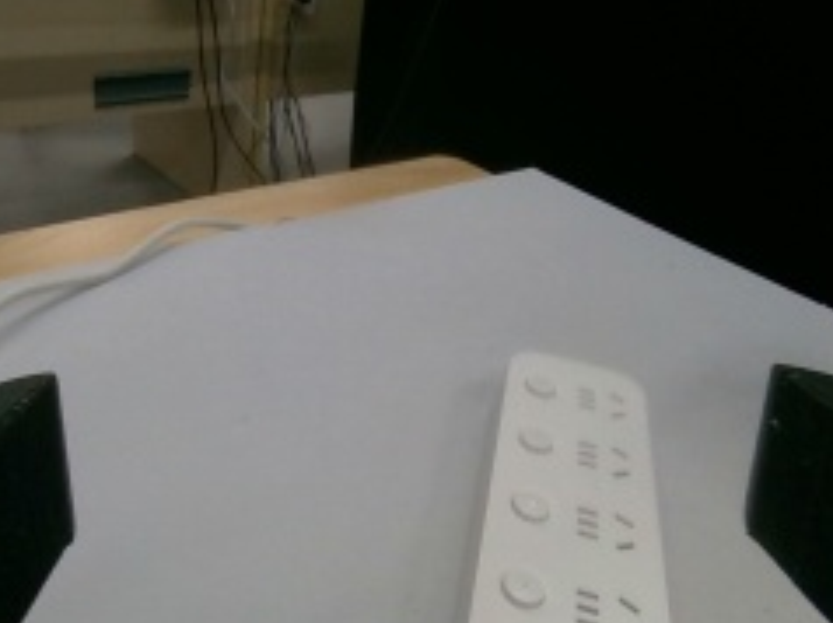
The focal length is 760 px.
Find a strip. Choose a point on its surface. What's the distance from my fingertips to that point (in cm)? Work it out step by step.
Where the fingertips would meet: pixel (394, 407), depth ≈ 11.4 cm
Strip: pixel (579, 551), depth ≈ 27.8 cm
Ahead = object depth - fingertip depth = 27.8 - 11.4 = 16.4 cm
Right of the fingertips ≈ 8.2 cm
Down from the fingertips ≈ 6.3 cm
Distance = √(ahead² + right² + down²) = √(16.4² + 8.2² + 6.3²) = 19.4 cm
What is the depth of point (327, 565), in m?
0.297
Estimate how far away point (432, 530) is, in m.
0.318
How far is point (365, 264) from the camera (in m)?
0.505
